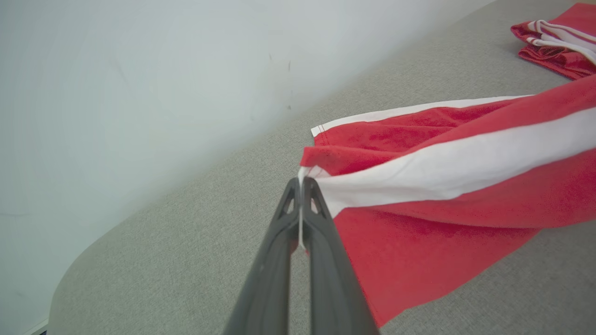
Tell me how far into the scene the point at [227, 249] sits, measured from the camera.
roughly 22.9 centimetres
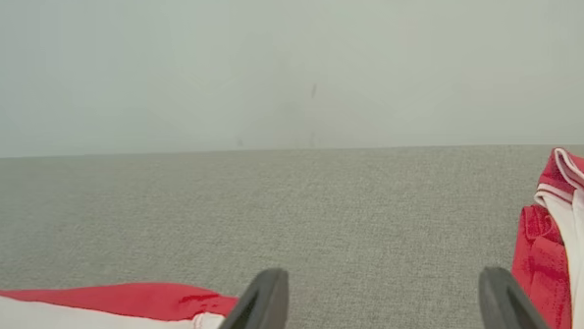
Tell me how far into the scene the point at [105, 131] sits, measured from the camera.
roughly 73.2 centimetres
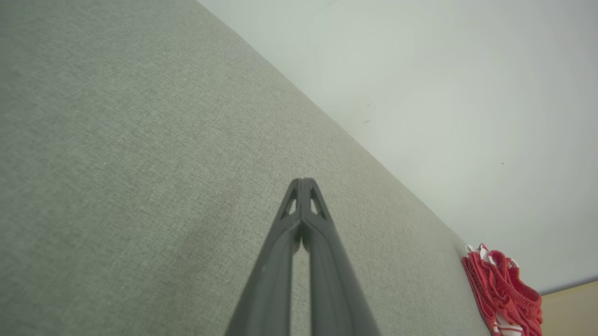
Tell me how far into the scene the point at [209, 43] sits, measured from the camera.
roughly 26.9 centimetres
